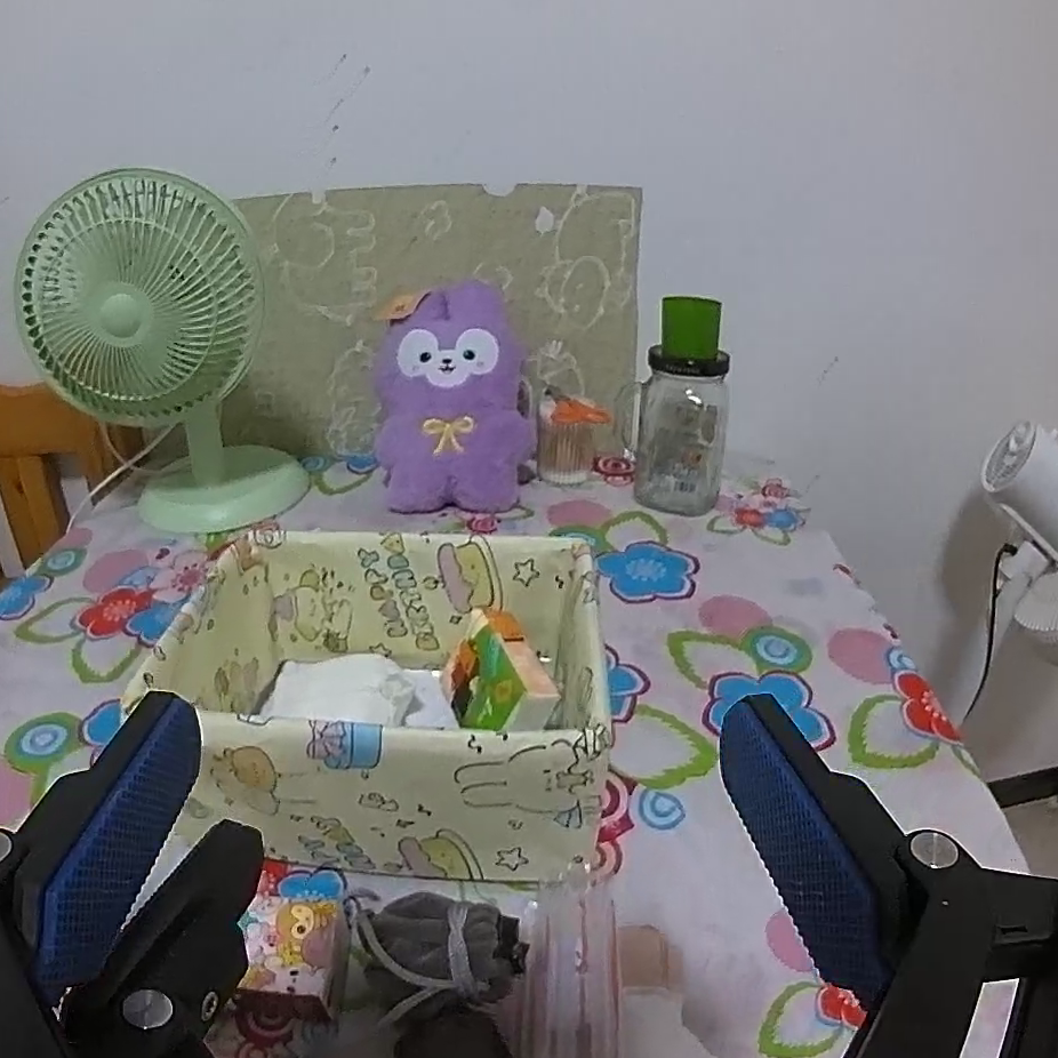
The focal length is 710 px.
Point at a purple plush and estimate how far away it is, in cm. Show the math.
Pixel: (454, 413)
Opposite edges: (380, 399), (521, 396)
Size in pixels = sqrt((521 - 380)^2 + (399 - 396)^2) = 141 px
Real size ≈ 12.9 cm
Distance from the camera = focal length * real size / size in pixels = 710 * 12.9 / 141 = 65.0 cm
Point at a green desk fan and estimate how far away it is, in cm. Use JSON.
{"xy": [157, 367], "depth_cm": 51.0}
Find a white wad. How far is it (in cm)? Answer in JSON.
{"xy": [665, 1030], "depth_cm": 19.9}
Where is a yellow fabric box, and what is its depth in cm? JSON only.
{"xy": [397, 801], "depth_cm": 25.7}
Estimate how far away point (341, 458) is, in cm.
74.9
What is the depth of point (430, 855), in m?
0.274
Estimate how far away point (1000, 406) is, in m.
0.666
